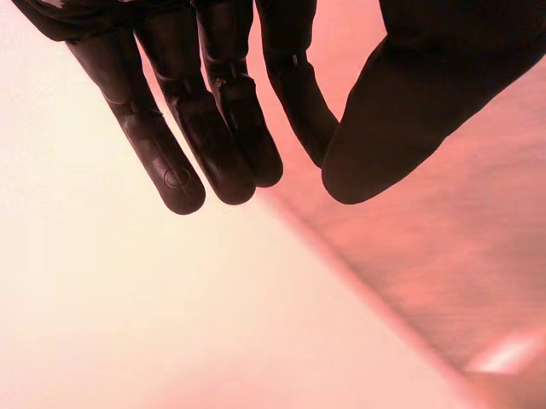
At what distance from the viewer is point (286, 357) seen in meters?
0.494

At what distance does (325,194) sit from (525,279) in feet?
0.934

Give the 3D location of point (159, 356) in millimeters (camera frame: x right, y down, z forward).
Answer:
(-173, 226, 502)

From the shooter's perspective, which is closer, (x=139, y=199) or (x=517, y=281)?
(x=517, y=281)

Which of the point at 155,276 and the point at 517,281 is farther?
the point at 155,276

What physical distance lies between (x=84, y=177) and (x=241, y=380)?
1.289 feet

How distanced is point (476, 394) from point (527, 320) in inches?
5.36

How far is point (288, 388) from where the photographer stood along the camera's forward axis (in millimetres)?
492

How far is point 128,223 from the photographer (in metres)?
0.514

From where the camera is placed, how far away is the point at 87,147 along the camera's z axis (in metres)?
0.521

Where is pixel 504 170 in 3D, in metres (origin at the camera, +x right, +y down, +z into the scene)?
(0.289, -0.046, 0.416)

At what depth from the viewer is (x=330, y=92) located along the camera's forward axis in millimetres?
478

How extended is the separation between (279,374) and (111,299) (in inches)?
10.94

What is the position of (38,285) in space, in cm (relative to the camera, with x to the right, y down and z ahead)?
(-36.1, 12.1, 50.9)

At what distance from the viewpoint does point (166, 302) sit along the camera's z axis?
50.6cm

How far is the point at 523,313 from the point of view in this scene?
0.439 meters

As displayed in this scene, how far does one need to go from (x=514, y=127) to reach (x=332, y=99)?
0.229 metres

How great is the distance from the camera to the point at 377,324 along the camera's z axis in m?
0.493

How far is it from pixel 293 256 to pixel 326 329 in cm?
12.7

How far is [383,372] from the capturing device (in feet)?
1.688
